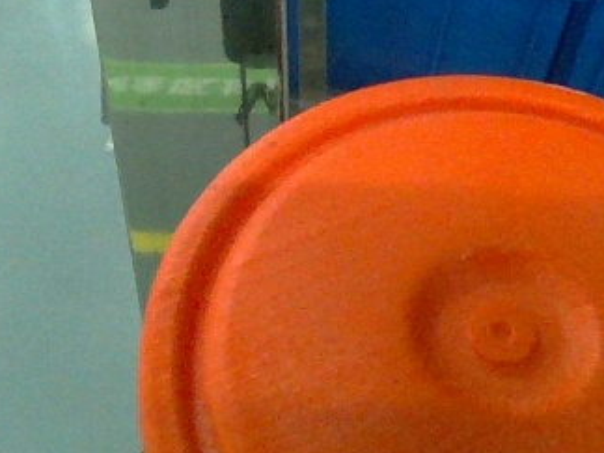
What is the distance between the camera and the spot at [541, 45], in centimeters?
Approximately 81.5 centimeters.
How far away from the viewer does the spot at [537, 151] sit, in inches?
Approximately 2.6 inches.
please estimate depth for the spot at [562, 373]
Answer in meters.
Approximately 0.068 meters.
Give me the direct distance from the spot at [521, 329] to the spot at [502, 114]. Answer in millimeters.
Approximately 20 millimeters.
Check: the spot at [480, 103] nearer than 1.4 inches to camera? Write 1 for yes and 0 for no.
0
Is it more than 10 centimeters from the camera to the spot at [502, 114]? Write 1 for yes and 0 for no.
0
